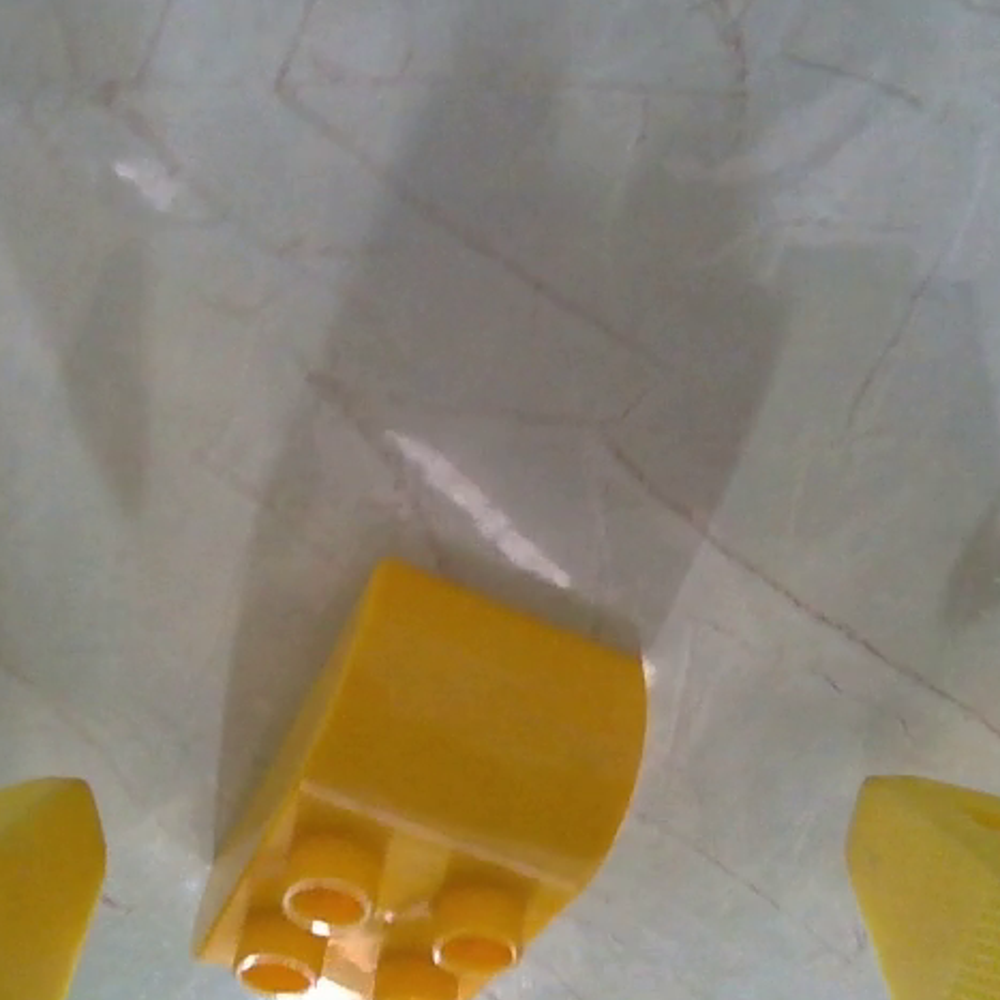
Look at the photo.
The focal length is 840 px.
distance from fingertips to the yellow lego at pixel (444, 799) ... 0.02 m
